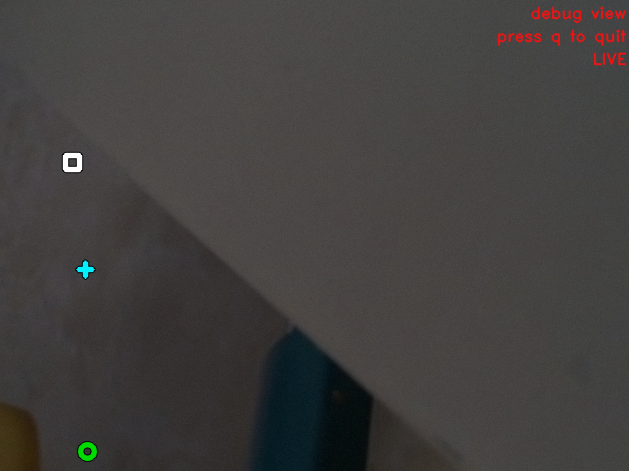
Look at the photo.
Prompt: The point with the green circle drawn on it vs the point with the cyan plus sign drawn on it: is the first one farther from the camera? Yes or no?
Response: no

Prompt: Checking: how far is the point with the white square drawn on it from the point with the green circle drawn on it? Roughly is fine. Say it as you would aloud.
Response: fifteen centimetres

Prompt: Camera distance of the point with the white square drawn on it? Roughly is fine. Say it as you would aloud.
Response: thirty-nine centimetres

